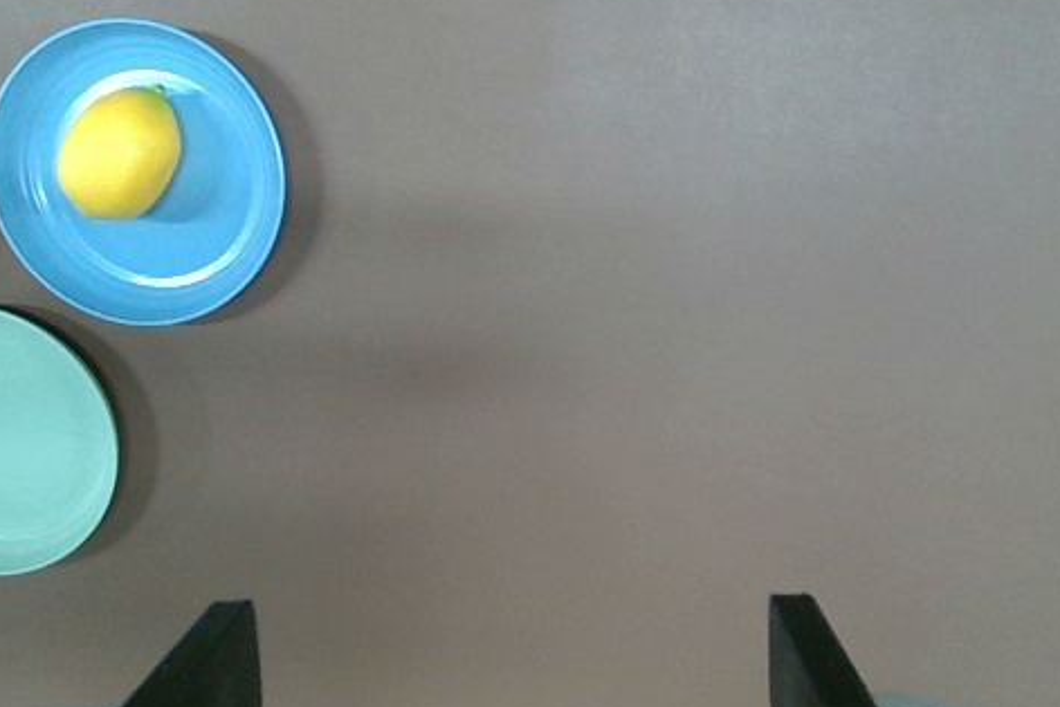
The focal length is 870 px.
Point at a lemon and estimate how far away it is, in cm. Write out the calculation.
Location: (122, 144)
Opposite edges: (119, 90), (119, 218)
Size in the image = 218 - 90 = 128 px
Real size ≈ 7.9 cm
Distance from the camera = focal length · real size / size in the image = 870 · 7.9 / 128 = 53.7 cm
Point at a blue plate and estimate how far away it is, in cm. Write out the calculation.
Location: (171, 265)
Opposite edges: (134, 21), (134, 324)
Size in the image = 324 - 21 = 303 px
Real size ≈ 20.0 cm
Distance from the camera = focal length · real size / size in the image = 870 · 20.0 / 303 = 57.4 cm
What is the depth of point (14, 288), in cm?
61.0
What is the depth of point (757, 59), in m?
0.558
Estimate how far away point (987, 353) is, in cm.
58.4
